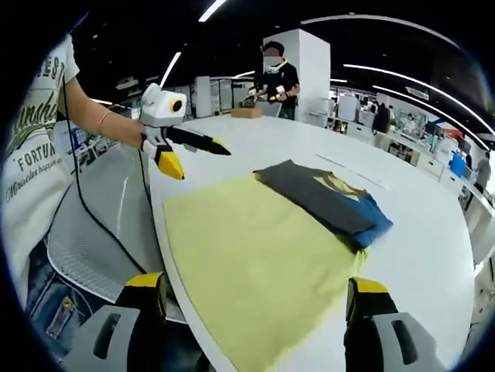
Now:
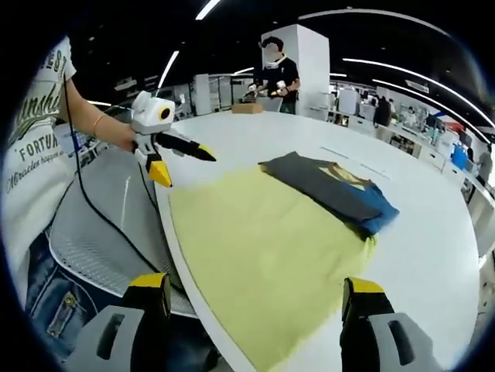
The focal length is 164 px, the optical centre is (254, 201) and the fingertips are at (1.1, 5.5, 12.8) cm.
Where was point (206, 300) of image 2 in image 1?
[195, 307]
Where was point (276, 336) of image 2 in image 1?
[262, 344]
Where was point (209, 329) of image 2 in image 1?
[197, 335]
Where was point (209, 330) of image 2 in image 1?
[197, 336]
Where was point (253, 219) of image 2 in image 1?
[245, 229]
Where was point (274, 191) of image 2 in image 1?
[267, 201]
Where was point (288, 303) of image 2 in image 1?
[275, 313]
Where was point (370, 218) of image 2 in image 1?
[362, 230]
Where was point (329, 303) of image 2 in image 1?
[316, 314]
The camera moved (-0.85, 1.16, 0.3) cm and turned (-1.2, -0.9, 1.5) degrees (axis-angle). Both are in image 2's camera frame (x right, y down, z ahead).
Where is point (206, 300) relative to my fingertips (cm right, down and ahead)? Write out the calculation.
Match in image 1: (195, 307)
Lens distortion: too large to triangulate
Estimated depth ≈ 16.2 cm
Right of the camera ≈ -5.5 cm
Down from the camera ≈ 11.6 cm
Offset = (right, down, depth) - fingertips = (-5.5, 11.6, 16.2) - (1.1, 5.5, 12.8) = (-6.6, 6.1, 3.4) cm
Would closing now pinch that exact spot? no
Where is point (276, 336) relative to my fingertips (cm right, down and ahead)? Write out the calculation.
Match in image 1: (262, 344)
Lens distortion: too large to triangulate
Estimated depth ≈ 12.5 cm
Right of the camera ≈ 2.3 cm
Down from the camera ≈ 13.8 cm
Offset = (right, down, depth) - fingertips = (2.3, 13.8, 12.5) - (1.1, 5.5, 12.8) = (1.2, 8.3, -0.3) cm
Would closing now pinch that exact spot? no
